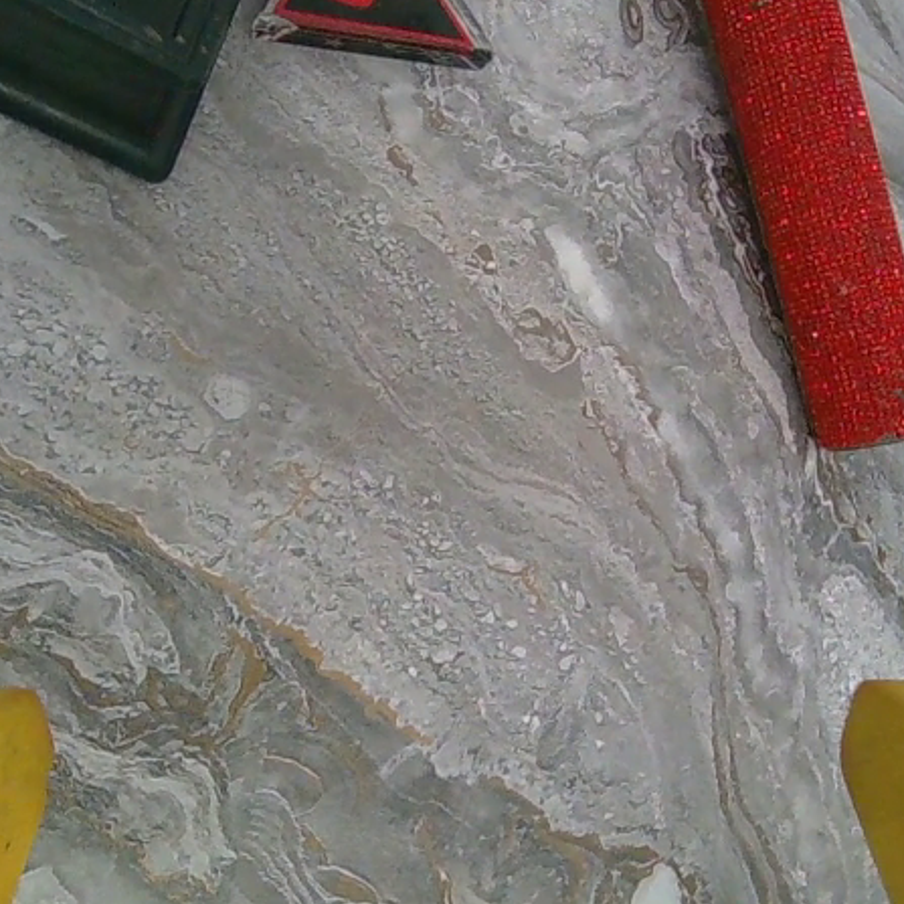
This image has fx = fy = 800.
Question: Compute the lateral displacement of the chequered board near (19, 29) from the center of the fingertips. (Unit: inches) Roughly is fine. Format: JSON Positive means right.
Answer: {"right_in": -3}

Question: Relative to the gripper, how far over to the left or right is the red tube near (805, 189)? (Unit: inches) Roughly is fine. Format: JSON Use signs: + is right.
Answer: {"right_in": 5}

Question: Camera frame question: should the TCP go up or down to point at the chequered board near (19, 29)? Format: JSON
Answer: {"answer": "up"}

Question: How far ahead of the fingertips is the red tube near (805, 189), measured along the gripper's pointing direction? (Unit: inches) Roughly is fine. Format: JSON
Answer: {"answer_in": 8}

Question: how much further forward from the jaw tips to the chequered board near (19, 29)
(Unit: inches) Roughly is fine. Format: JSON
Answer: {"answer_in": 4}

